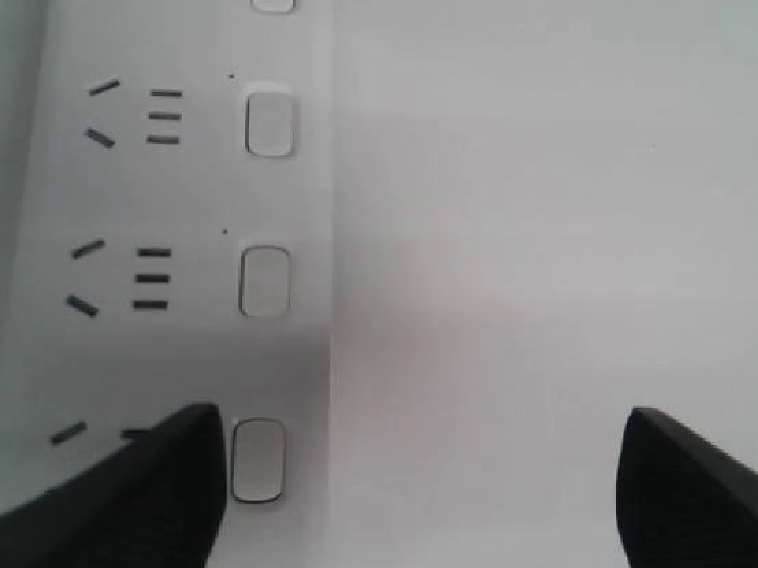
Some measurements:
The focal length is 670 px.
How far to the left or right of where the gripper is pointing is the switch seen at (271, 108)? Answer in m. That's 0.037 m left.
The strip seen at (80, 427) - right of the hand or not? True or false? false
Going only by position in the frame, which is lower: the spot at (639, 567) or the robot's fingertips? In the frame, the spot at (639, 567) appears lower than the robot's fingertips.
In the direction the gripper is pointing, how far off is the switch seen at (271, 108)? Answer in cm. Looks like 7.8 cm.
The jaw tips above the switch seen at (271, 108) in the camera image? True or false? False.
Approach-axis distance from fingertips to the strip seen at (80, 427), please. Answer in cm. Estimated 2.8 cm.
